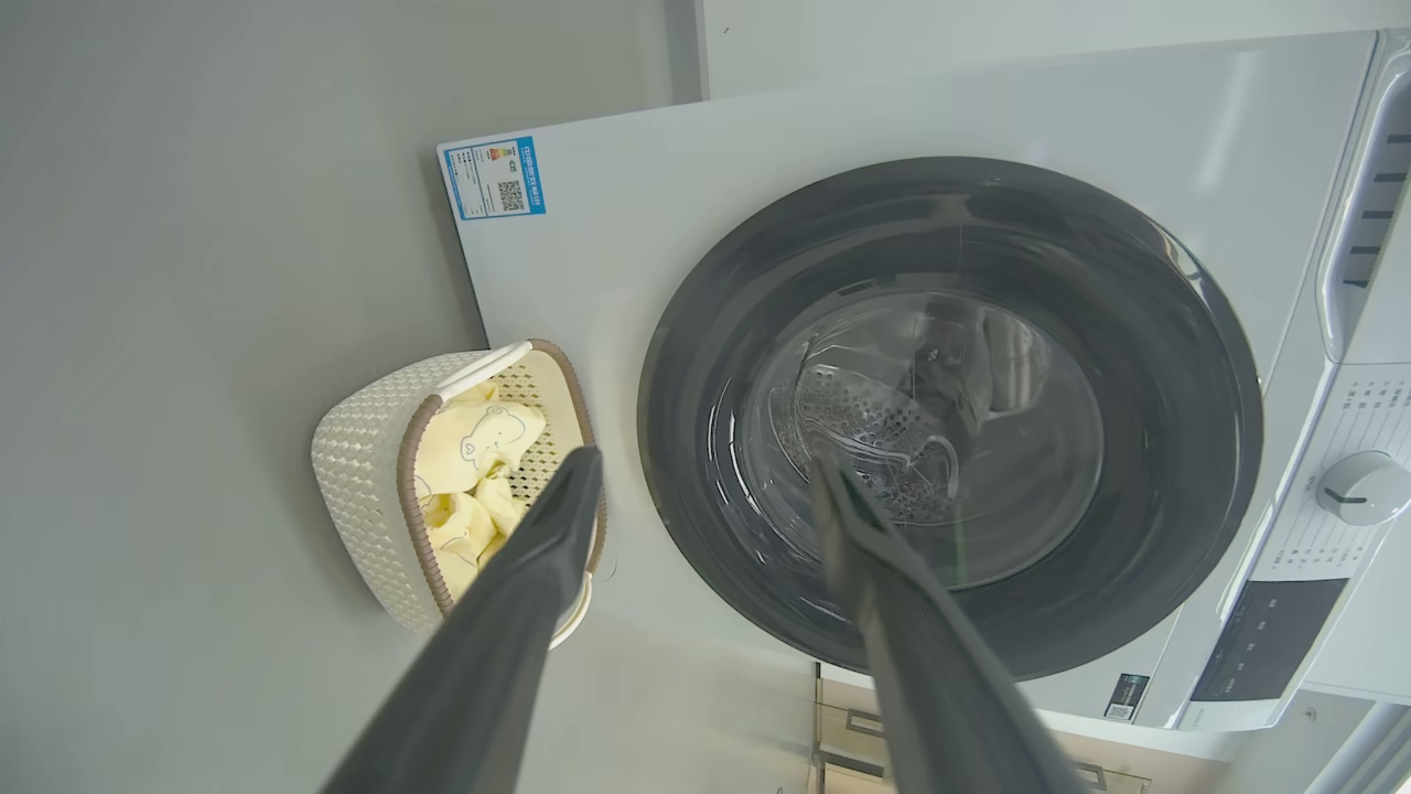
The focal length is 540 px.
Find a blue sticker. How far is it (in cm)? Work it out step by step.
Position in the image: (497, 189)
Opposite edges: (488, 143), (500, 216)
Size in the image = sqrt((500 - 488)^2 + (216 - 143)^2) = 74 px
True size: about 6.5 cm
Depth = focal length * true size / size in the image = 540 * 6.5 / 74 = 47.4 cm
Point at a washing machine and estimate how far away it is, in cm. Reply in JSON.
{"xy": [1031, 274], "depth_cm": 38.0}
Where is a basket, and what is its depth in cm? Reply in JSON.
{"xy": [369, 431], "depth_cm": 40.0}
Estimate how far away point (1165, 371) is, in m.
0.367
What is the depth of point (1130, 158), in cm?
34.0
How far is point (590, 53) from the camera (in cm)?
79.9
